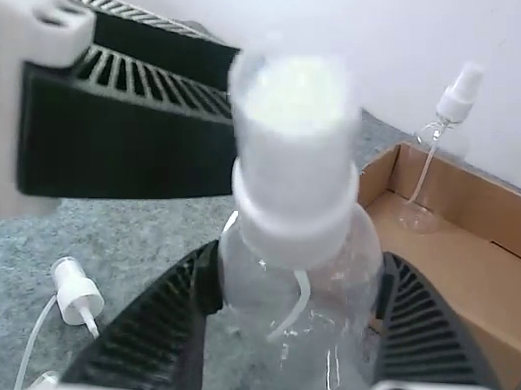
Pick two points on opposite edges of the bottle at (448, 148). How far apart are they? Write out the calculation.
Real size ≈ 3.9 cm
Opposite edges: (417, 142), (467, 152)
Apparent size = √((467 - 417)² + (152 - 142)²) = 51 px
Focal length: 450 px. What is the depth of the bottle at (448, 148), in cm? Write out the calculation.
Distance from the camera = focal length · real size / apparent size = 450 · 3.9 / 51 = 34.4 cm
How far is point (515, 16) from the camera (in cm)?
41.5
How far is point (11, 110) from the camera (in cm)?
7.8
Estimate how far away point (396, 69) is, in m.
0.516
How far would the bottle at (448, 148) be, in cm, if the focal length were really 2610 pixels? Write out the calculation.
Distance from the camera = focal length · real size / apparent size = 2610 · 3.9 / 51 = 199.6 cm
